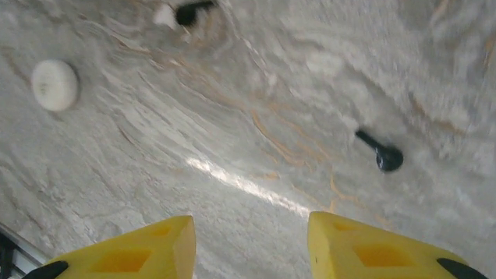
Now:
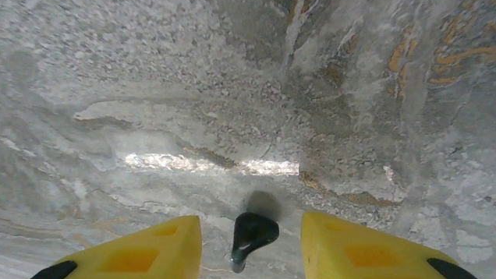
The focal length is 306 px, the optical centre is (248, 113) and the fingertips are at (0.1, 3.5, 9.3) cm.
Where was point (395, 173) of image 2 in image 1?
[472, 111]
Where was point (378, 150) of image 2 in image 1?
[465, 94]
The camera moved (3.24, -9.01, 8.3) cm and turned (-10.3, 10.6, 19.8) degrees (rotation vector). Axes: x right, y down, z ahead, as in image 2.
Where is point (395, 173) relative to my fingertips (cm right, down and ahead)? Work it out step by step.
Match in image 1: (472, 111)
Lens distortion: small
Without the rotation = (472, 111) rotated by (10.3, -10.6, -19.8) degrees = (380, -3)
Shift in y = -3 - 173 = -176 px
Pixels from centre = -3 - 113 = -116 px
Depth = (focal length · move down - pixels from centre · move ahead) / shift = (306 · (-9.01) - (-116) · 8.3) / (-176) = (-2757.06 - (-962.8)) / (-176) = -1794.26 / (-176) = 10.2 cm
Right of the camera = (x - centre x) · depth / focal length = (395 - 248) · 10.2 / 306 = 4.9 cm
Down from the camera = (y - centre y) · depth / focal length = (173 - 113) · 10.2 / 306 = 2.0 cm
From the fingertips = (right, down, depth) - fingertips = (4.9, 2.0, 10.2) - (0.1, 3.5, 9.3) = (4.8, -1.5, 0.9) cm
Between the fingers? maybe
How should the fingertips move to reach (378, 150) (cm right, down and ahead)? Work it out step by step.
Match in image 1: (465, 94)
Lens distortion: small
Without the rotation = (465, 94) rotated by (10.3, -10.6, -19.8) degrees = (371, -17)
Shift in y = -17 - 150 = -167 px
Pixels from centre = -17 - 113 = -130 px
Depth = (focal length · move down - pixels from centre · move ahead) / shift = (306 · (-9.01) - (-130) · 8.3) / (-167) = (-2757.06 - (-1079)) / (-167) = -1678.06 / (-167) = 10.0 cm
Right of the camera = (x - centre x) · depth / focal length = (378 - 248) · 10.0 / 306 = 4.2 cm
Down from the camera = (y - centre y) · depth / focal length = (150 - 113) · 10.0 / 306 = 1.2 cm
From the fingertips = (right, down, depth) - fingertips = (4.2, 1.2, 10.0) - (0.1, 3.5, 9.3) = (4.1, -2.3, 0.7) cm
Between the fingers? no
